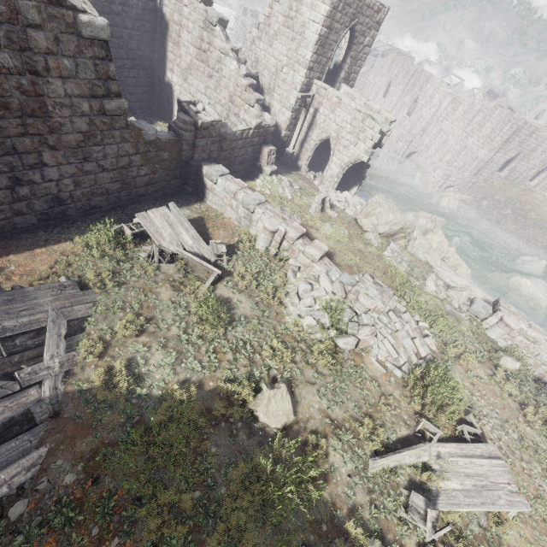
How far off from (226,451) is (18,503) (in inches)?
142

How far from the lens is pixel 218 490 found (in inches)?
219

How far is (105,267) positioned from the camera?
28.6ft

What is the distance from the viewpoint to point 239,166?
50.4ft

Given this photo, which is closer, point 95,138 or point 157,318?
point 157,318

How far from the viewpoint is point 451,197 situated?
32281mm

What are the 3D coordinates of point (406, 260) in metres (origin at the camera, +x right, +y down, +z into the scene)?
(6.86, -0.68, 14.12)

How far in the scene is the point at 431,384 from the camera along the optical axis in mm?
8766

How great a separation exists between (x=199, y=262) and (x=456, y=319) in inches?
442

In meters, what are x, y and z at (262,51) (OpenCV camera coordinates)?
(-0.72, -14.95, 18.44)

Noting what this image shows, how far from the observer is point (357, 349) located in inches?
362

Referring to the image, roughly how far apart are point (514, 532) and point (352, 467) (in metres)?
4.14

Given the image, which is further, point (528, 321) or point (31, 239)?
point (528, 321)

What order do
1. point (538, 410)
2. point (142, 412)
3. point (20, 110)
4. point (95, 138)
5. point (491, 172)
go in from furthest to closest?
point (491, 172)
point (538, 410)
point (95, 138)
point (20, 110)
point (142, 412)

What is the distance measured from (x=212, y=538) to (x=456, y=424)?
7338 mm

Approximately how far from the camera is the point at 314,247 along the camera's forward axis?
1072 cm

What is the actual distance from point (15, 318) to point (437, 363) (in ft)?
38.7

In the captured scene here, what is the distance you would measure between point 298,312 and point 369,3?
19463 millimetres

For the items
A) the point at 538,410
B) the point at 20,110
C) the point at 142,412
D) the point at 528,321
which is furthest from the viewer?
the point at 528,321

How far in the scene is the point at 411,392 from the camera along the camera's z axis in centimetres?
853

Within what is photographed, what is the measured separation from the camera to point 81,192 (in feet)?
31.0

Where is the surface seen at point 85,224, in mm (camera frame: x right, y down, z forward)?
(-6763, -1772, 9859)
